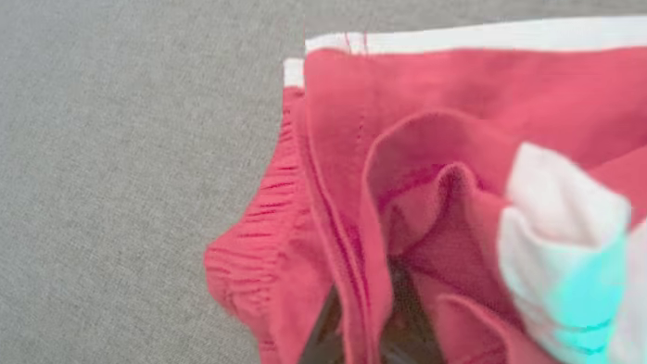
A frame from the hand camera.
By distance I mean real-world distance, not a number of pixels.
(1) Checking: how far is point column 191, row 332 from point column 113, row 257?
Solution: I get 0.064 m.
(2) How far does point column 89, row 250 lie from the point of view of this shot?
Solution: Around 0.233 m.
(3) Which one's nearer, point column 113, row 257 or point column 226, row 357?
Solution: Should be point column 226, row 357.
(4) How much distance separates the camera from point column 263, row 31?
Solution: Roughly 0.227 m from the viewpoint.
